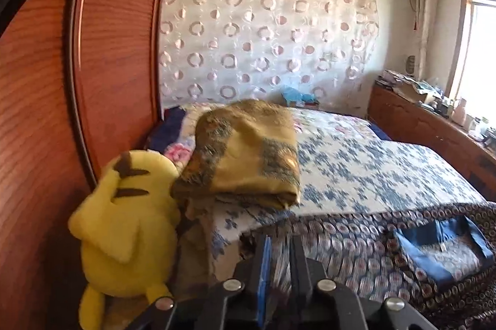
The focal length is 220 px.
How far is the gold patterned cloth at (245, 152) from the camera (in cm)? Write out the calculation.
Physical size ≈ 15.8 cm
Edge pixels: (195, 149), (297, 156)
Size in pixels = sqrt((297 - 195)^2 + (156 - 149)^2) = 102 px
Depth = focal length * physical size / size in pixels = 220 * 15.8 / 102 = 34.1 cm
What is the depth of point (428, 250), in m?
0.263
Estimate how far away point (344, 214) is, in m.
0.299
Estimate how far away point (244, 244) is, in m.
0.256
